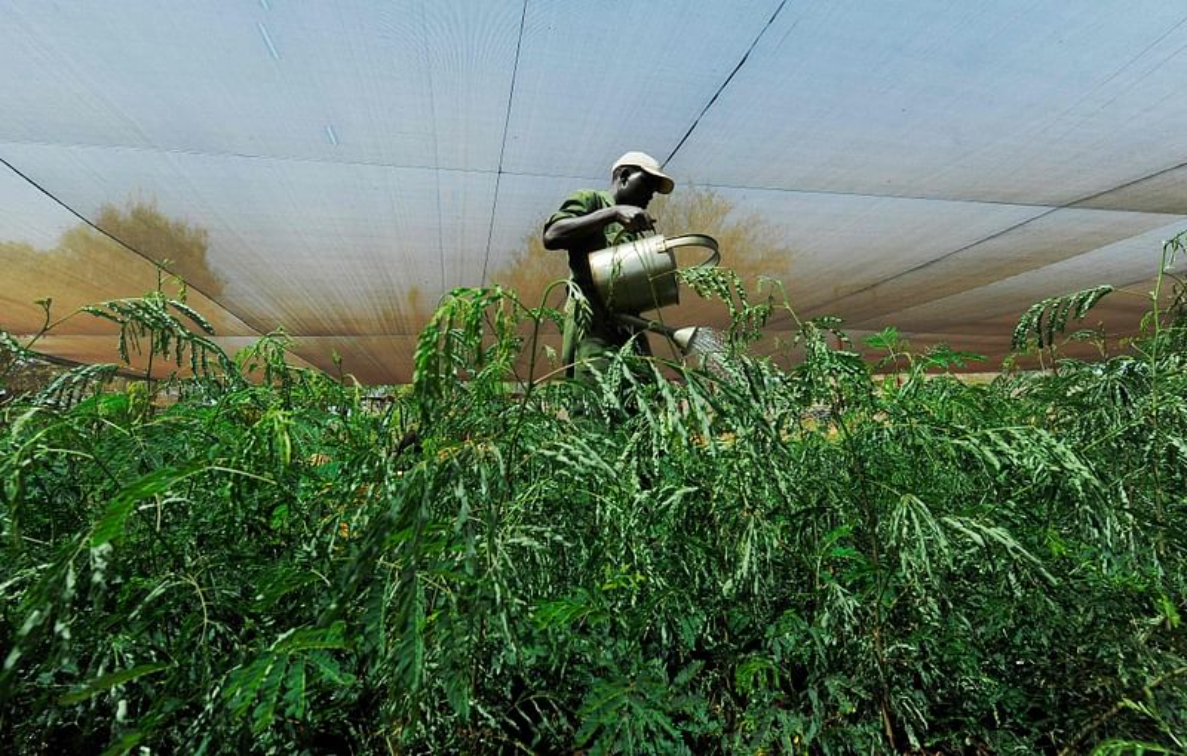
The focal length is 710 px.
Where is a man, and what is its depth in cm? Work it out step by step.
Position in the image: (592, 236)
Edges: (577, 375), (628, 153)
Span in pixels = √((628 - 577)² + (375 - 153)²) = 228 px
True span ≈ 99.9 cm
Depth = focal length · true span / span in pixels = 710 · 99.9 / 228 = 311.1 cm
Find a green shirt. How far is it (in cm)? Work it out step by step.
Position in the image: (591, 240)
Edges: (588, 295), (591, 190)
Span in pixels = √((591 - 588)² + (295 - 190)²) = 105 px
True span ≈ 47.1 cm
Depth = focal length · true span / span in pixels = 710 · 47.1 / 105 = 318.5 cm
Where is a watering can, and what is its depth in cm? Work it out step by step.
Position in the image: (644, 272)
Edges: (594, 288), (715, 246)
Span in pixels = √((715 - 594)² + (288 - 246)²) = 128 px
True span ≈ 48.2 cm
Depth = focal length · true span / span in pixels = 710 · 48.2 / 128 = 267.4 cm
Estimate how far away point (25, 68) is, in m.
3.72
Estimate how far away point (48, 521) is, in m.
1.50
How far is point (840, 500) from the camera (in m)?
1.68
